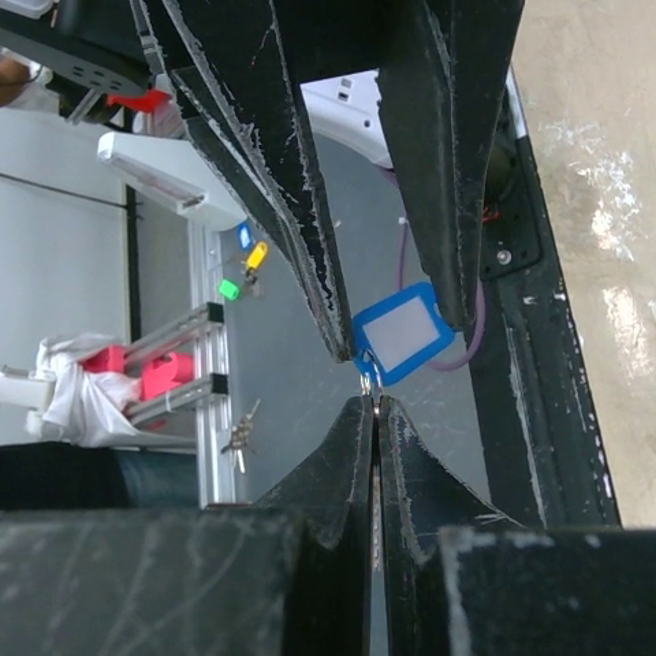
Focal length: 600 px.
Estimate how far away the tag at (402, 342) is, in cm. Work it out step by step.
Actual span: about 2.1 cm
Opposite edges: (381, 300), (415, 368)
Span in the image = sqrt((415 - 381)^2 + (368 - 300)^2) = 76 px
Depth = focal length * actual span / span in the image = 600 * 2.1 / 76 = 16.6 cm
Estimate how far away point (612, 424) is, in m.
0.49
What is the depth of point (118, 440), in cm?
98.0
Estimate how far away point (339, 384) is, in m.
0.70
